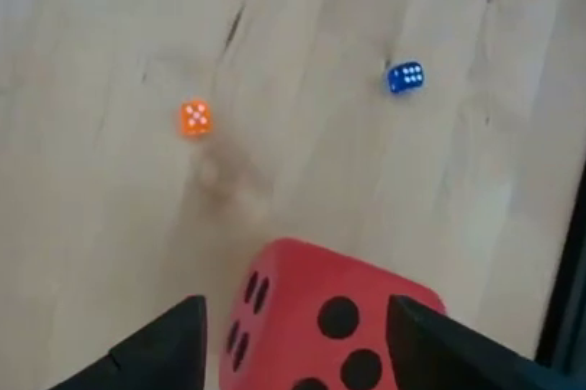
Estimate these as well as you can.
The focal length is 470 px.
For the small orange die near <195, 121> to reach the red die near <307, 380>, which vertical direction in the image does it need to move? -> down
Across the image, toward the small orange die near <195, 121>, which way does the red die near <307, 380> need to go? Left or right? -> left
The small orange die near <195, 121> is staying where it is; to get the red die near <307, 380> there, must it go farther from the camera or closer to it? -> farther
